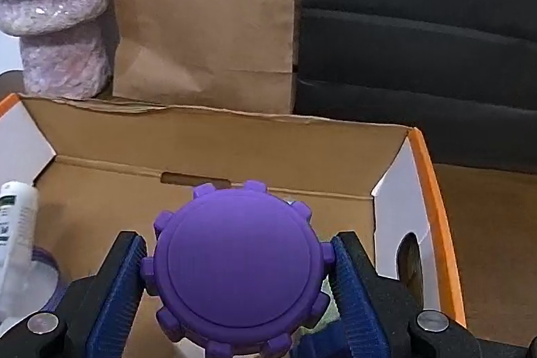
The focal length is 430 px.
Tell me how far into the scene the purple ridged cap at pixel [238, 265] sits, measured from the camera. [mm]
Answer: 106 mm
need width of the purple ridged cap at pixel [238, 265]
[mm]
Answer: 50 mm
